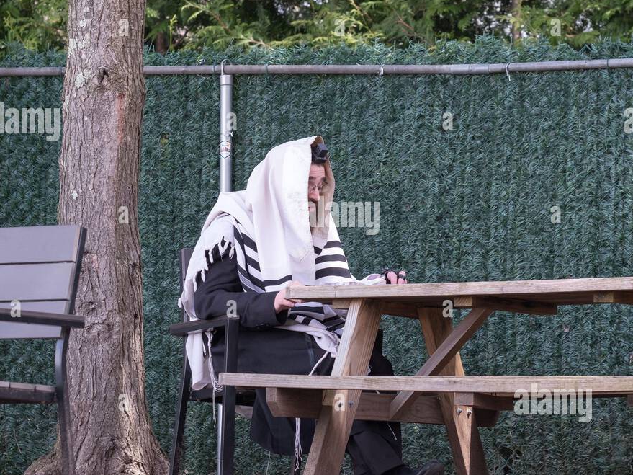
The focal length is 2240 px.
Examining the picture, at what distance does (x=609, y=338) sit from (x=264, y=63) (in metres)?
2.36

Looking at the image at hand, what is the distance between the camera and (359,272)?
1117 centimetres

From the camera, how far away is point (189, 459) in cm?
1158

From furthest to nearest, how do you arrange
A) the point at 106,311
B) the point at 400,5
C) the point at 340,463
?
1. the point at 400,5
2. the point at 106,311
3. the point at 340,463

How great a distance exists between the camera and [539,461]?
35.4ft

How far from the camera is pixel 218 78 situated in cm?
1166

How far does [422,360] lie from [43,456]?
6.52ft

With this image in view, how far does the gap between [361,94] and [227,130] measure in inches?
28.4

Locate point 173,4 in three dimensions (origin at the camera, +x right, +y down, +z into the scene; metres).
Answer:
(-1.31, -2.13, 20.56)

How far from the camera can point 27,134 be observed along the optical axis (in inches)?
466

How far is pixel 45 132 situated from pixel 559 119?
279 centimetres

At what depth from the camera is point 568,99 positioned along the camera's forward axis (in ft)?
35.5

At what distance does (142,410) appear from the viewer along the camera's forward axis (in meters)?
9.82

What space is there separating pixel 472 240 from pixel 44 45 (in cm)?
964

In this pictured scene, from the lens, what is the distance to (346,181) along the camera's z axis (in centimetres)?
1127

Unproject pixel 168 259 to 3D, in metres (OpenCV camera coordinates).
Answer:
(-0.76, 0.11, 11.56)

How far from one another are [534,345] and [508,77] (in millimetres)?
1328

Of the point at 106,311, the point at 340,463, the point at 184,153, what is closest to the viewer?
the point at 340,463

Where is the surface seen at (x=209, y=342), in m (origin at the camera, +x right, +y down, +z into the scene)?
(-0.41, 0.40, 8.54)

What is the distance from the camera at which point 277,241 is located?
8.80 m

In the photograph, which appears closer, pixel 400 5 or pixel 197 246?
pixel 197 246

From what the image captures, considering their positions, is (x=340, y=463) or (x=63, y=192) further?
(x=63, y=192)

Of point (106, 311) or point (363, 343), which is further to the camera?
point (106, 311)
